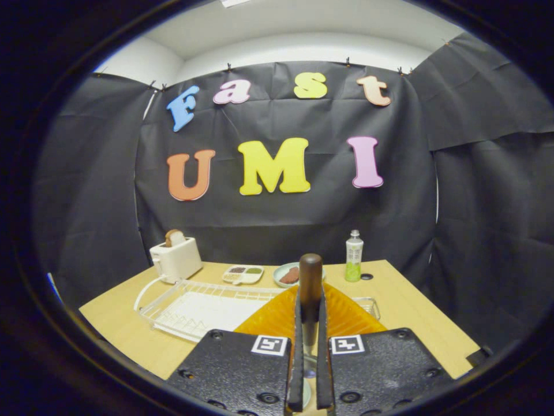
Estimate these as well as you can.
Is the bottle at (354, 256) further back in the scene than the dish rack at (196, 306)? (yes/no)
yes
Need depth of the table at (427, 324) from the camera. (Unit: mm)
about 249 mm
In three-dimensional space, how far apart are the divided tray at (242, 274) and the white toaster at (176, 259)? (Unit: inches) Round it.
about 11 in
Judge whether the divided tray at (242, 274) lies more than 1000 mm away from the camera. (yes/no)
no
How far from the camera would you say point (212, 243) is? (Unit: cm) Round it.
about 96 cm
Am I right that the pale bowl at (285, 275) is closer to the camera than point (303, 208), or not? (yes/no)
yes
